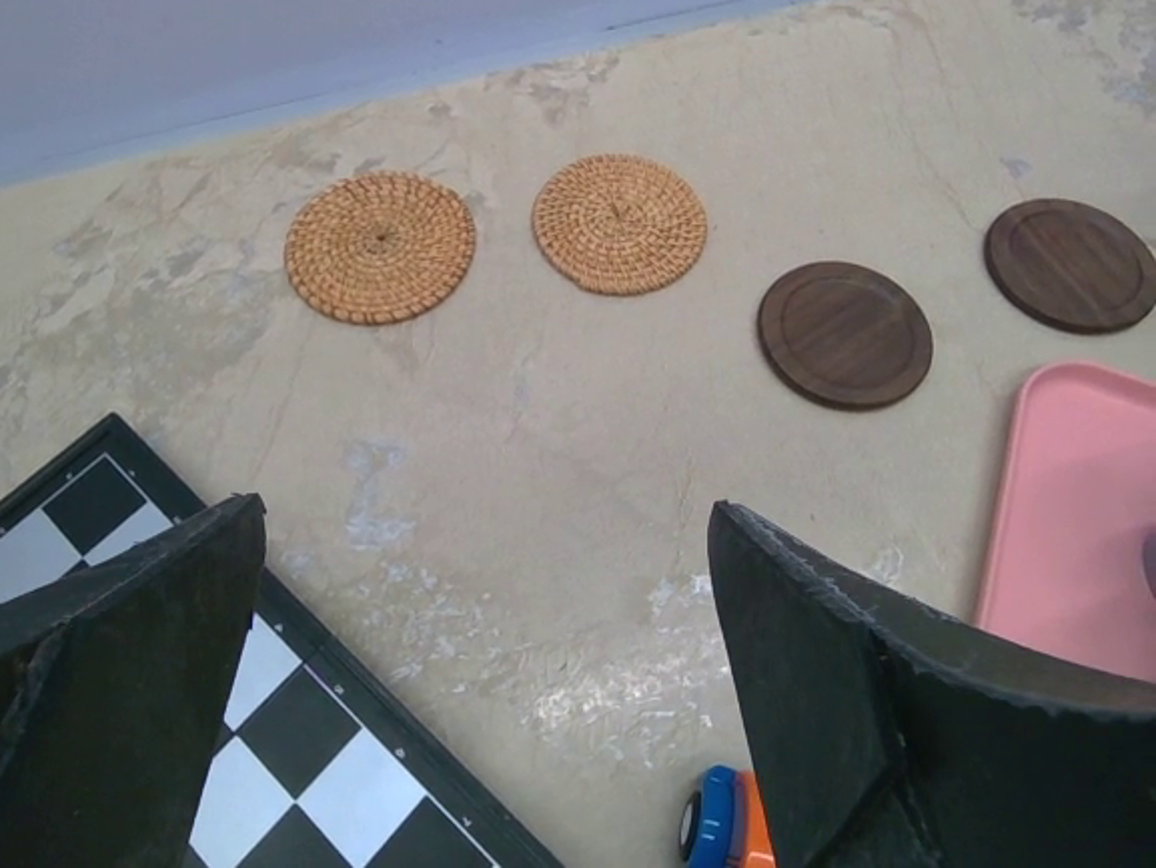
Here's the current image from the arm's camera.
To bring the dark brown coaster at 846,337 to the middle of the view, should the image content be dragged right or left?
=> left
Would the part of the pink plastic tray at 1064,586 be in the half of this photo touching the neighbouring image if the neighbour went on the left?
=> no
